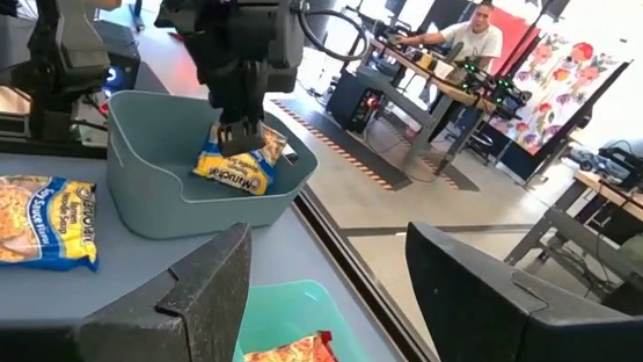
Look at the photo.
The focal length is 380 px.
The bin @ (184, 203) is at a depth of 43.1 cm.
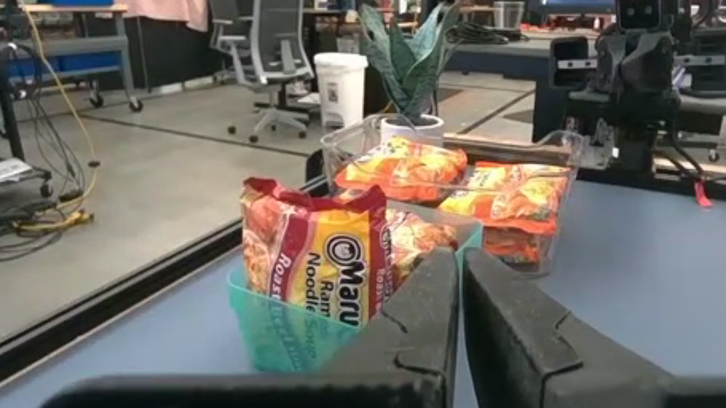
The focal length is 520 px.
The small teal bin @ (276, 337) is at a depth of 34.2 cm.
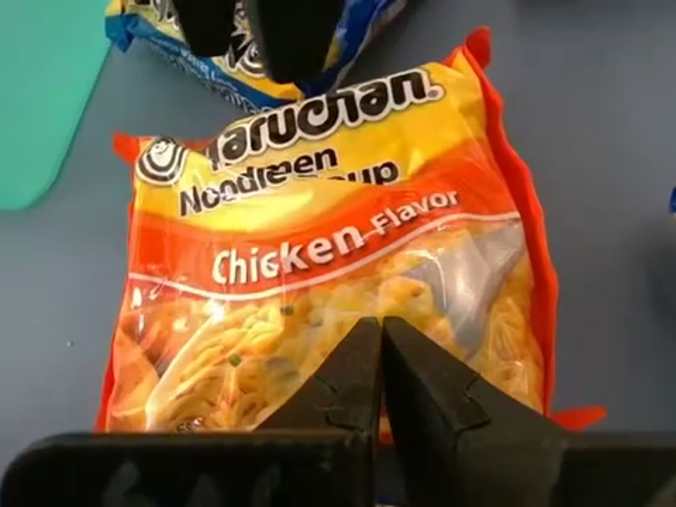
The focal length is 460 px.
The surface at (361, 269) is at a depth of 10.9 cm.
